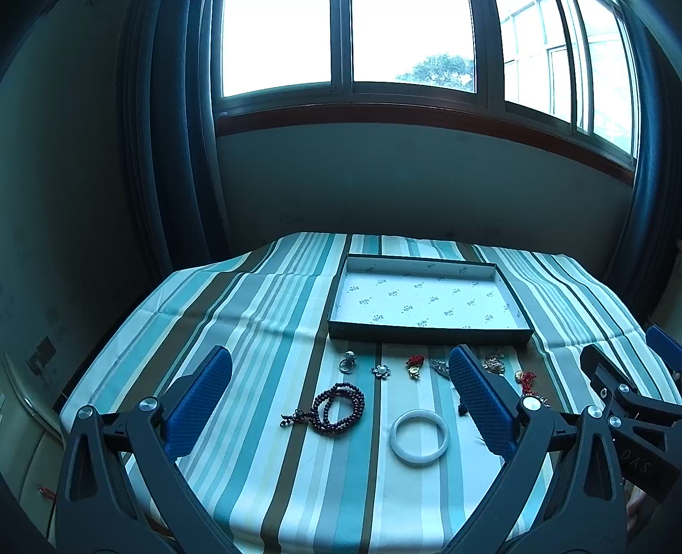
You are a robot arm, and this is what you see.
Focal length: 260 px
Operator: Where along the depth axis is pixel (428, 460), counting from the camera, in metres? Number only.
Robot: 0.218
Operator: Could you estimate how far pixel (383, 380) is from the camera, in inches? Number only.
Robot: 12.7
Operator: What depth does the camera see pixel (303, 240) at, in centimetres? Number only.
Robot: 73.1
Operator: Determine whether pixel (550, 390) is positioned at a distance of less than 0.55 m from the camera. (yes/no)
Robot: Yes.
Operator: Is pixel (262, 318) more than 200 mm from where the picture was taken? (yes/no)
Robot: Yes.
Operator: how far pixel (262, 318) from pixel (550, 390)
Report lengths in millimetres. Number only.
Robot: 476
